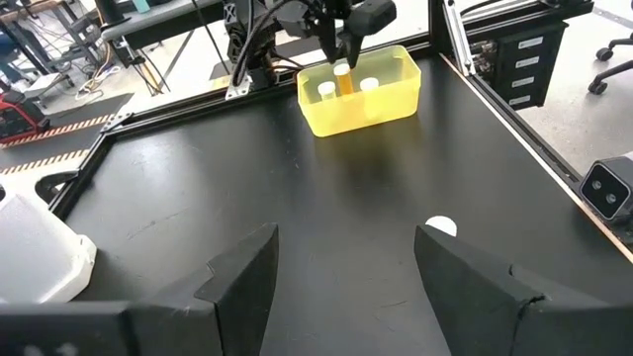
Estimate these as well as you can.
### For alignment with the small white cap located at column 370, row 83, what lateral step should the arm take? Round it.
right by 6cm

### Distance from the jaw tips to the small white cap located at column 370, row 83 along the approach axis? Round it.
40cm

